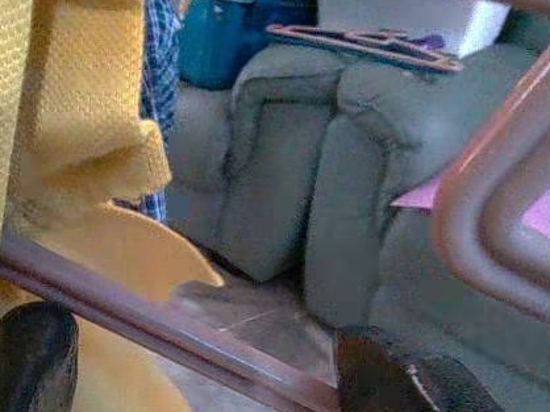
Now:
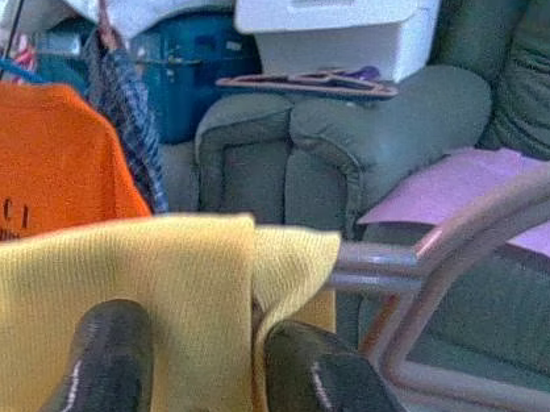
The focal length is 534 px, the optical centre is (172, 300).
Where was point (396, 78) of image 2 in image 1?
[462, 52]
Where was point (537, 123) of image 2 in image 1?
out of view
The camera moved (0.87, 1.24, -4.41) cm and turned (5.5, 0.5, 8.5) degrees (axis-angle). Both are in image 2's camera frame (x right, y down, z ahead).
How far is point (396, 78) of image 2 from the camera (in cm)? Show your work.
In image 1: (462, 52)
Lens distortion: small
Without the rotation = (462, 52) rotated by (-5.5, -0.5, -8.5) degrees = (410, 75)
Shift in x = 410 - 396 = 14 px
Pixels from centre = 410 - 172 = 238 px
Depth = (focal length × move right - pixels from centre × move ahead) / shift = (534 × 0.87 - 238 × (-4.41)) / 14 = (464.58 - (-1049.58)) / 14 = 1514.16 / 14 = 108.2 cm
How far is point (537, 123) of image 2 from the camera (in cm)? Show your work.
In image 1: out of view, so can't triangulate
Depth by eye ≈ 110.7 cm
